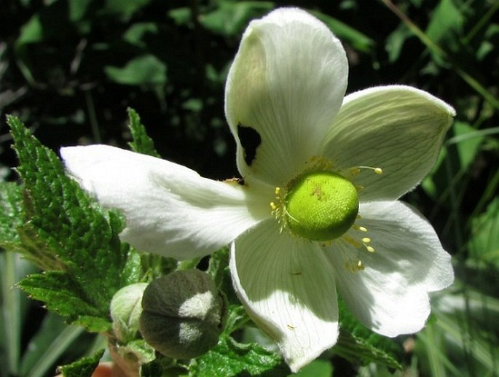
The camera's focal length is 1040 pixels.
Please determine how far apart the green leaf near (68, 239) and the green pistil head near (320, 206) are.
[A] 31 mm
[B] 20 mm
=> A
distance from the white flower near (280, 166) to the flower bud near (183, 314)?
[A] 38 mm
[B] 25 mm
[C] 58 mm
=> B
depth from camera for the green leaf near (68, 239)
[A] 125 mm
[B] 65 mm
=> A
